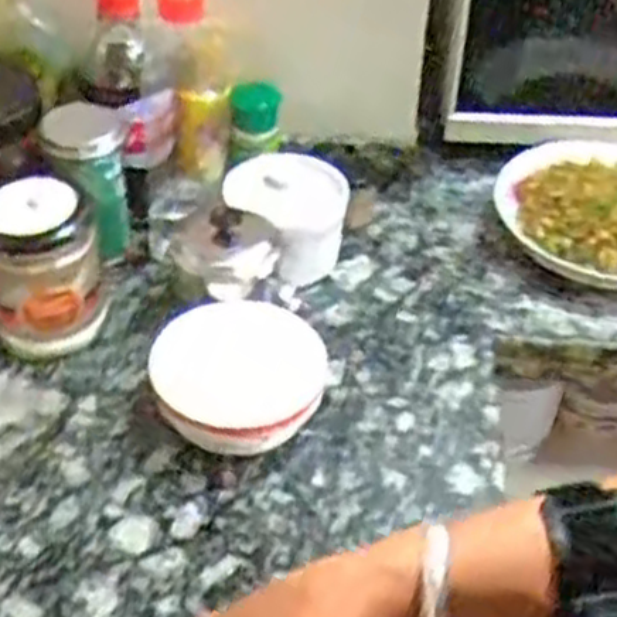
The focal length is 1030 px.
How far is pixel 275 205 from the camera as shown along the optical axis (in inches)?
31.85

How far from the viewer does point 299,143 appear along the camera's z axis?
37.01 inches

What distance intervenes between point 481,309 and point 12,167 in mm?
389

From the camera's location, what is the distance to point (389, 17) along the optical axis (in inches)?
40.47

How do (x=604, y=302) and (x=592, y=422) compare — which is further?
(x=592, y=422)

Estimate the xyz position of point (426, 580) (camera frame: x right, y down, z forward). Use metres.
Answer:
(0.047, 0.109, 0.416)

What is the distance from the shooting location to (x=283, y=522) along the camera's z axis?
0.662m

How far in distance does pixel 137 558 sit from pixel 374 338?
0.266m

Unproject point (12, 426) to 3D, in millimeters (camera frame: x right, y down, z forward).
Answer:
(-207, 83, 717)

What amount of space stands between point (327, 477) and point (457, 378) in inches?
5.47

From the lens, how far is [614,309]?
84.1 cm

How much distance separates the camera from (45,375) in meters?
0.759

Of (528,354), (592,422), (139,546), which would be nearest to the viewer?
(139,546)

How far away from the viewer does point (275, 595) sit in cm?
41.1

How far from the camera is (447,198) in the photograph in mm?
969

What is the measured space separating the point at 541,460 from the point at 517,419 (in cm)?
6.8

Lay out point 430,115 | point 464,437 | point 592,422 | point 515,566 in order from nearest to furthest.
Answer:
point 515,566 → point 464,437 → point 430,115 → point 592,422

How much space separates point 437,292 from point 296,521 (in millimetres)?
269

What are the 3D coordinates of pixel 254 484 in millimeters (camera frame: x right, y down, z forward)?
(-36, 117, 686)

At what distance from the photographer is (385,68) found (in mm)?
1086

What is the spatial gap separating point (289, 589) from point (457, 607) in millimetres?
67

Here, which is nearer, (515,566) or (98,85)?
(515,566)

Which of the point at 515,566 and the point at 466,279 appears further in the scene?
the point at 466,279
